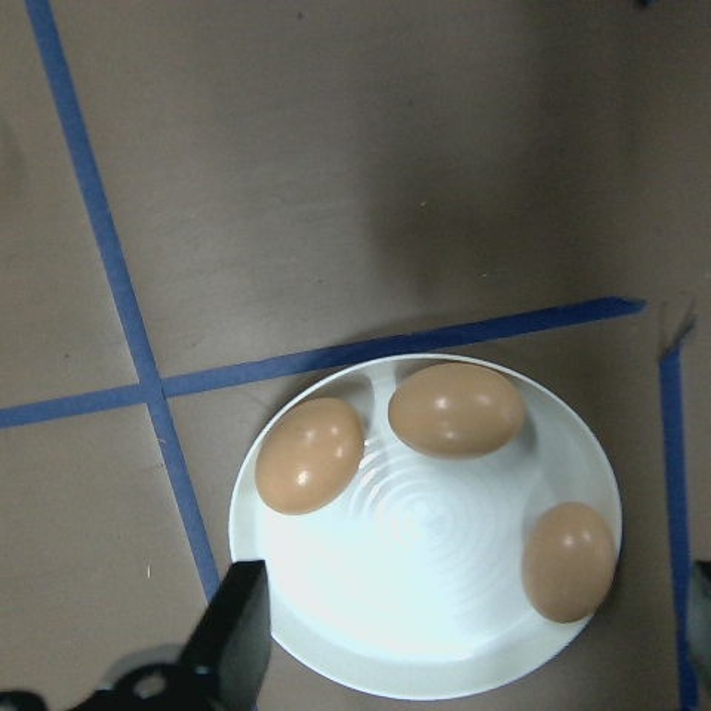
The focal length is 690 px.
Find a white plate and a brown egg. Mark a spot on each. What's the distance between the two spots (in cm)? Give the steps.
White plate: pixel (397, 596), depth ~ 34.6 cm
Brown egg: pixel (308, 458), depth ~ 28.9 cm
Gap in the image plane ~ 8.6 cm
Depth gap = 34.6 - 28.9 = 5.7 cm
Distance = sqrt(gap in the image plane**2 + depth gap**2) = sqrt(8.6**2 + 5.7**2) = 10.3 cm
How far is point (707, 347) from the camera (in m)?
0.309
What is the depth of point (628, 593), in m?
0.348
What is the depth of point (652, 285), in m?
0.301
